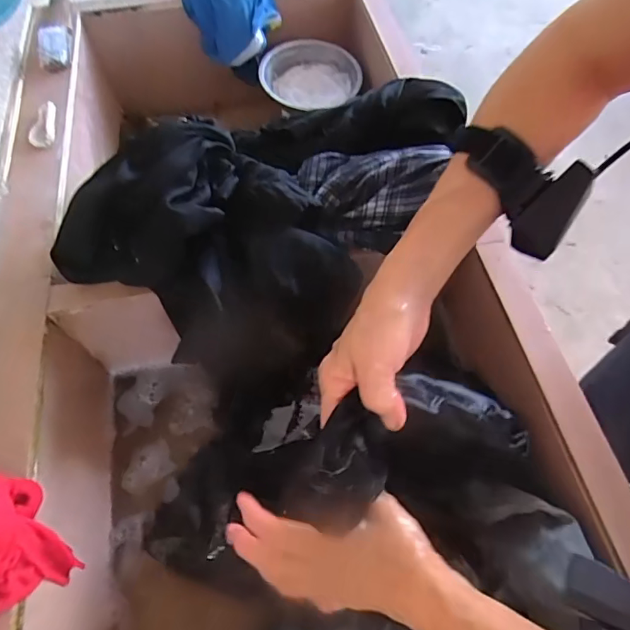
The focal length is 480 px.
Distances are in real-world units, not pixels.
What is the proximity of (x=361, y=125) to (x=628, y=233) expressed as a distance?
145.2cm

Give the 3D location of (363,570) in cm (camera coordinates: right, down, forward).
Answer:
(3.2, 16.2, 32.0)

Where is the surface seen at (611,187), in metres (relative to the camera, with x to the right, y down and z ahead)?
(0.973, -0.422, 1.533)

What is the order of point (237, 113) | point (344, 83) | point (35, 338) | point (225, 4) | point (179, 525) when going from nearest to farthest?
point (35, 338), point (179, 525), point (225, 4), point (344, 83), point (237, 113)

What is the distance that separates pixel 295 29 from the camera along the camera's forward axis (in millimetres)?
912

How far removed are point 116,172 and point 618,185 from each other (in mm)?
1646

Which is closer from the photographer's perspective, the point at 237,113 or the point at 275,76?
the point at 275,76

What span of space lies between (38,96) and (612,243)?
5.541ft

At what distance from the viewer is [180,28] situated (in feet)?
2.526

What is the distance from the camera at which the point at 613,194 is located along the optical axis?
5.072ft

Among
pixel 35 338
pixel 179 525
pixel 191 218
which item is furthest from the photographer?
pixel 179 525

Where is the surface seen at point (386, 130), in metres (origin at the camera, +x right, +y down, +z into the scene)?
(0.082, -0.212, 0.538)

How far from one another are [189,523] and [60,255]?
1.028ft

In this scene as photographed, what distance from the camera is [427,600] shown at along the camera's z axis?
0.295 meters

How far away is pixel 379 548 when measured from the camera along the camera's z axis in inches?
12.60

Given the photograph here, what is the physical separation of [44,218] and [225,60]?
460mm

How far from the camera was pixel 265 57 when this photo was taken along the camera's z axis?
0.814 m

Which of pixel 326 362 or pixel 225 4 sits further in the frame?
pixel 225 4

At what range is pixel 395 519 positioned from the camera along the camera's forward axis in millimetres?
335

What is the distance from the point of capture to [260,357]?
1.866 ft

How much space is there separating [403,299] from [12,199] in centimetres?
49.3

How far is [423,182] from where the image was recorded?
1.592 feet

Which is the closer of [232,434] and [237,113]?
[232,434]
